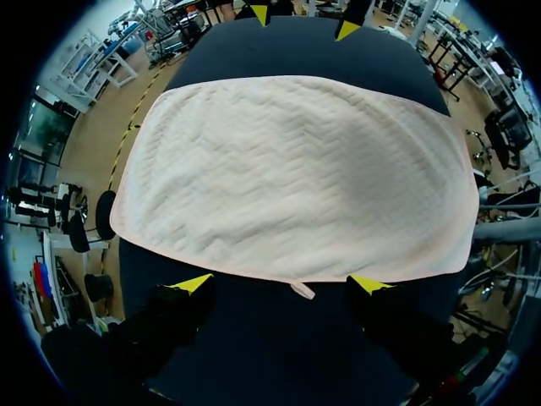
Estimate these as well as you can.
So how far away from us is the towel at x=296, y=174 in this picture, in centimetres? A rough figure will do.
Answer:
23 centimetres
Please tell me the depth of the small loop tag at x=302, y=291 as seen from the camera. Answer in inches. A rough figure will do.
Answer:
8 inches
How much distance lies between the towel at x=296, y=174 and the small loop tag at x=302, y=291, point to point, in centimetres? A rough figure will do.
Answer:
15 centimetres
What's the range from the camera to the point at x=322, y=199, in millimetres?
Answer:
221 millimetres
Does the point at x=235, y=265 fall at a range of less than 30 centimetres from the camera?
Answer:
Yes
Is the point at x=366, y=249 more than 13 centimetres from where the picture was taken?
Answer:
Yes
